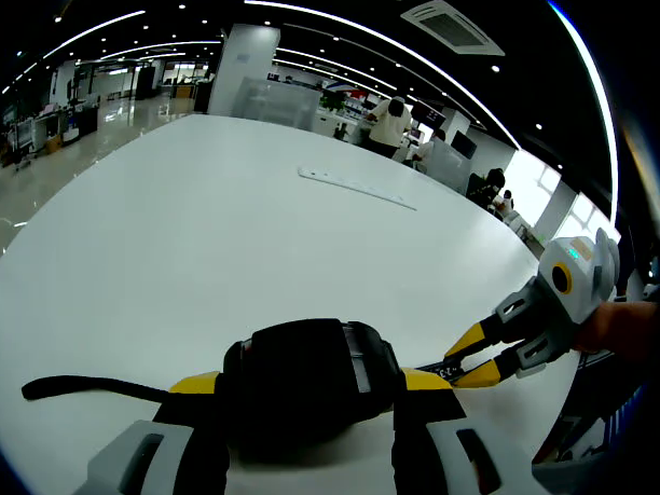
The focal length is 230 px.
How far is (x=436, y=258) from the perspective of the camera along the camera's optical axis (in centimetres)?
34.3

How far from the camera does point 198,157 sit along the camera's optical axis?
0.347m

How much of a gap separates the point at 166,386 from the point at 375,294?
0.672 feet

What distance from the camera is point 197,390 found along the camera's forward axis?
67mm

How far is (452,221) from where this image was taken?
542 millimetres

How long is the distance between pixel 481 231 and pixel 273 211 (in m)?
0.651

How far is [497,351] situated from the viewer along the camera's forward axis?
223mm

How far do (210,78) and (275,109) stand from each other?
449.7cm

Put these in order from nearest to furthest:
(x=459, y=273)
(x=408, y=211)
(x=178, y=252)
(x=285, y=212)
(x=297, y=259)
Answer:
(x=178, y=252), (x=297, y=259), (x=285, y=212), (x=459, y=273), (x=408, y=211)

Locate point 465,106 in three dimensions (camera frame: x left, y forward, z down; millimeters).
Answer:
(-3611, 4424, -3789)

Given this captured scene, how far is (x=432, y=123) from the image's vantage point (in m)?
4.395

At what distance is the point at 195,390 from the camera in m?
0.066

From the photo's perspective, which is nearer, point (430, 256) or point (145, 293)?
point (145, 293)

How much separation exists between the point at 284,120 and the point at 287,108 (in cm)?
7.6

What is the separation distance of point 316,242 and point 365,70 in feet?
21.255

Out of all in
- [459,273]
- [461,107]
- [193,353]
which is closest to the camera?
[193,353]

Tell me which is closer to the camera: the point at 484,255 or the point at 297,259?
the point at 297,259

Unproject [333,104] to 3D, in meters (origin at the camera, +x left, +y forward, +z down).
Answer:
(-0.108, 3.940, -2.877)

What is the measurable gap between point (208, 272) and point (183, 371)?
9.2 centimetres

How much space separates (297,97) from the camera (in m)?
1.097

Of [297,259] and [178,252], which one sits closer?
[178,252]

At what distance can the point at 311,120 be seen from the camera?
1.175m

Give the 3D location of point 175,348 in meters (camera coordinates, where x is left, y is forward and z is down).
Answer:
(0.106, 0.120, 0.069)
